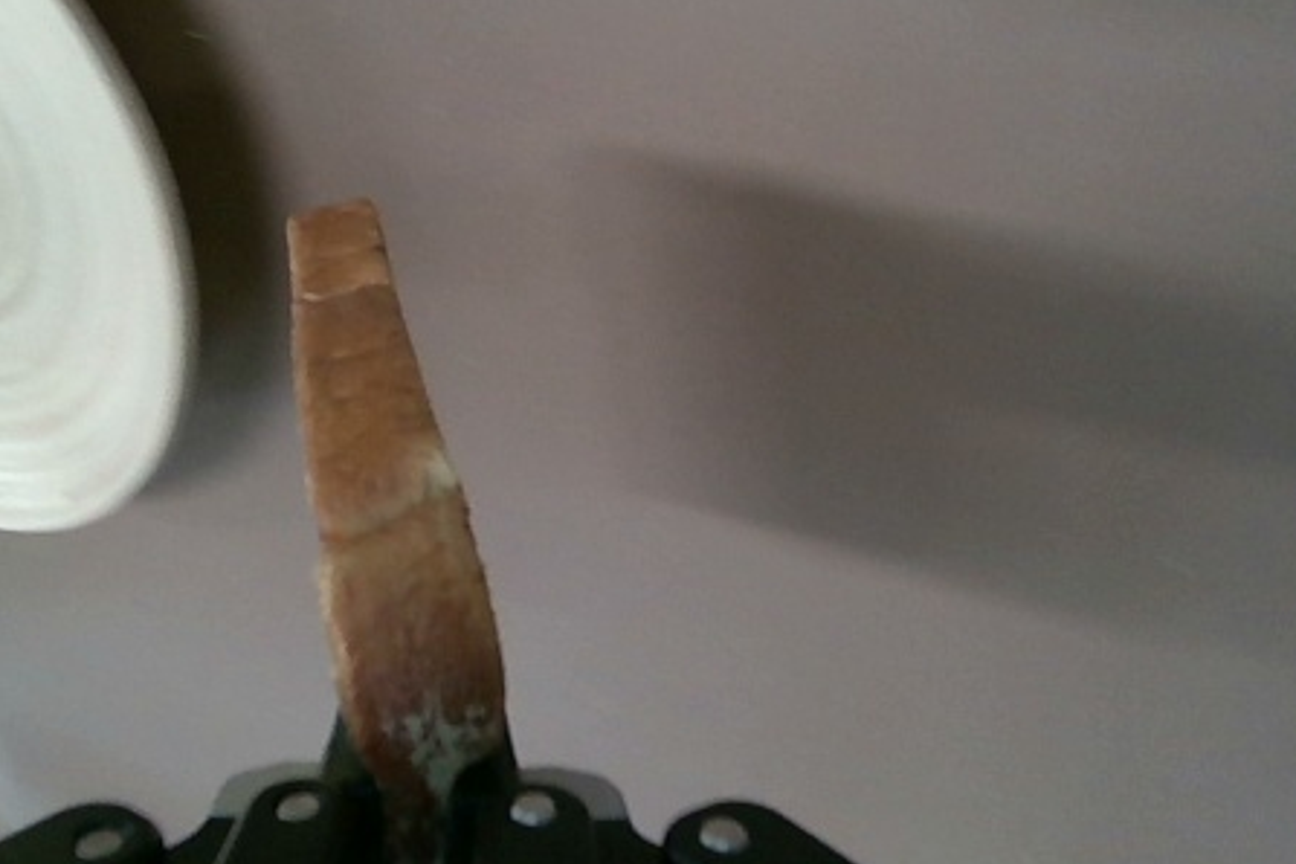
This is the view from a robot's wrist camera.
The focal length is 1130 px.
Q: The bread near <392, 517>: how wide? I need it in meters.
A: about 0.017 m
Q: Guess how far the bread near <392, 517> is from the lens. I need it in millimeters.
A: about 123 mm
